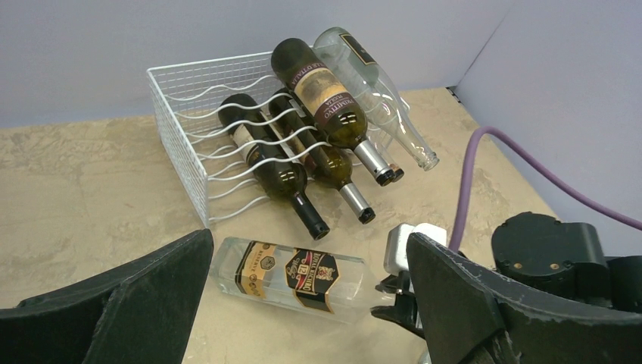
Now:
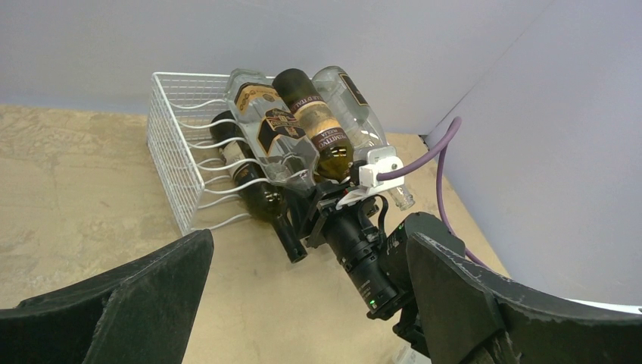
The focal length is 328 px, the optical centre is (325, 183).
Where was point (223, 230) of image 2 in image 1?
[244, 215]
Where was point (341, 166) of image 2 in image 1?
[354, 133]
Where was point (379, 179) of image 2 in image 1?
moved
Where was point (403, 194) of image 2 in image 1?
[425, 153]
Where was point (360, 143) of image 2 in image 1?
[374, 106]
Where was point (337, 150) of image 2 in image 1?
[345, 117]
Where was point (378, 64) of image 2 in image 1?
[385, 16]
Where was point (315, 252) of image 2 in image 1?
[340, 226]
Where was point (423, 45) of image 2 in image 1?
out of view
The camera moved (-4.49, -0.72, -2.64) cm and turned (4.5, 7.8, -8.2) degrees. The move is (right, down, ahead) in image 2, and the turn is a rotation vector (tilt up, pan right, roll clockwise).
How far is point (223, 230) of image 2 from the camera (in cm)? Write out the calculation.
Same point in image 1: (244, 215)
Lens distortion: small
With the camera's turn undone = (244, 215) rotated by (-4.5, -7.8, 8.2) degrees = (188, 227)
Shift in x = 188 - 223 = -35 px
Pixels from centre = 188 - 325 = -137 px
Depth = (focal length · move right - pixels from centre · move ahead) / shift = (328 · (-4.49) - (-137) · (-2.64)) / (-35) = (-1472.72 - 361.68) / (-35) = -1834.4 / (-35) = 52.4 cm
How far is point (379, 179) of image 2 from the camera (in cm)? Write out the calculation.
Same point in image 1: it moved, so can't triangulate
Depth ≈ 31.2 cm
